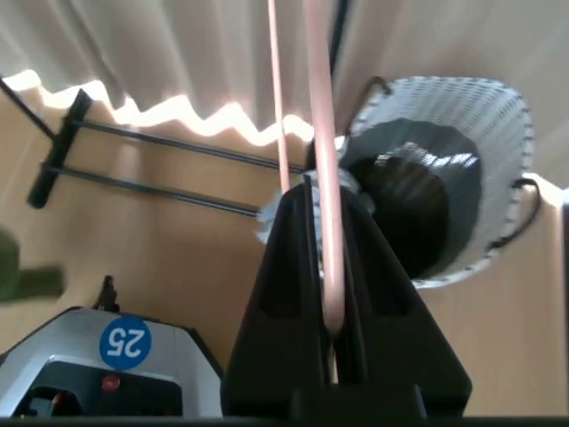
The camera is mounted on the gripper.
Check whether the spot at column 130, row 197 lies at a greater depth than the spot at column 517, row 61.
=> yes
What is the distance between the camera and the spot at column 21, row 199? A rough figure will do.
=> It's about 109 centimeters away.
What's the camera's distance to the spot at column 155, row 212? A rough figure will do.
=> 109 centimeters or so.
What's the distance between the spot at column 21, row 199 and the spot at column 498, row 393? A rough figure will do.
=> I get 143 centimeters.
what is distance of the spot at column 152, row 128 to the camera
A rough figure will do.
=> Roughly 115 centimeters.
